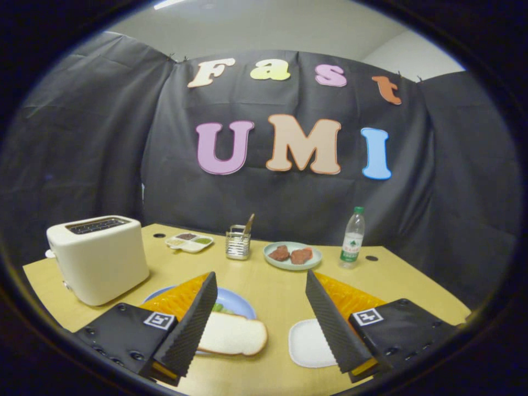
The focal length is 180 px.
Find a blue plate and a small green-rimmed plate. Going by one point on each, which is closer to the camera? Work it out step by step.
Blue plate: pixel (230, 298), depth ≈ 30.9 cm
Small green-rimmed plate: pixel (292, 245), depth ≈ 66.3 cm
Depths: 30.9 < 66.3
Answer: blue plate
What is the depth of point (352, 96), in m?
0.77
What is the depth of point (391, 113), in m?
0.74
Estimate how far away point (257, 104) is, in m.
0.83
